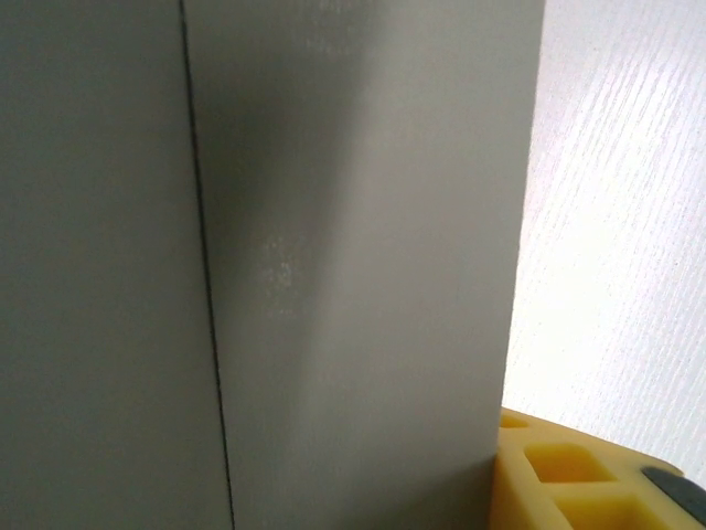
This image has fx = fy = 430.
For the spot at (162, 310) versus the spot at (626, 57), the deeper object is the spot at (626, 57).
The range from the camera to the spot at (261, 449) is six centimetres.
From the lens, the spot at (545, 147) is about sixteen centimetres away.
